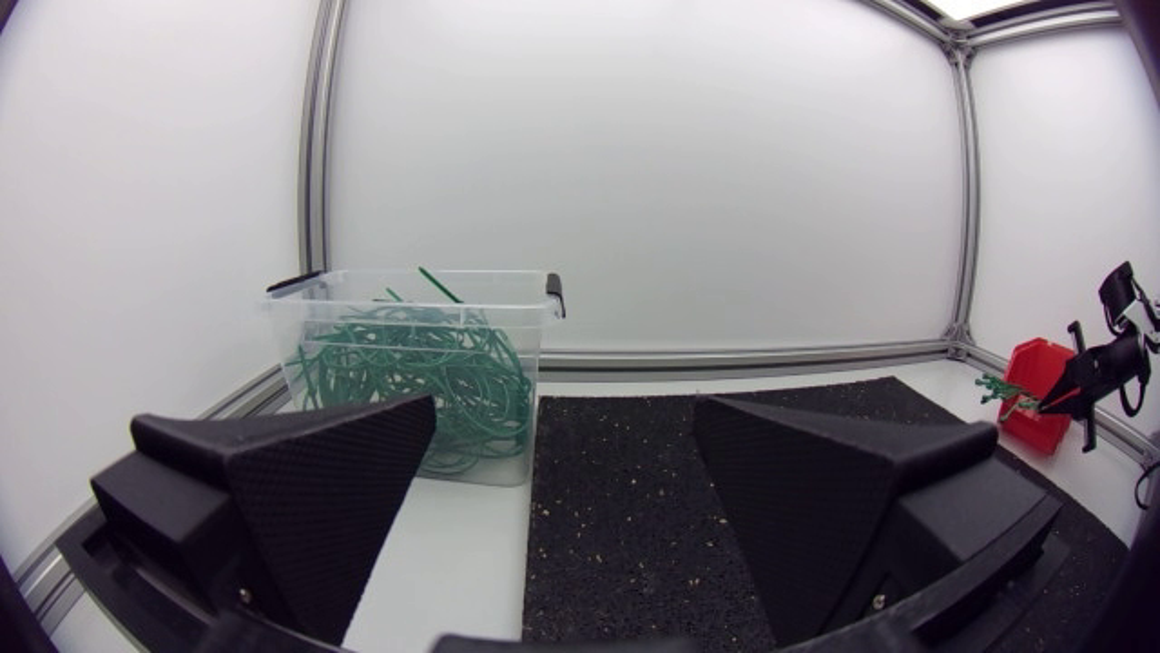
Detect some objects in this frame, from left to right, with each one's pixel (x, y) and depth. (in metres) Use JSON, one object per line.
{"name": "clear plastic bin", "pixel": [468, 340], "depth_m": 0.303}
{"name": "green cable", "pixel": [479, 387], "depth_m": 0.319}
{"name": "black speckled mat", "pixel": [631, 537], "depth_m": 0.269}

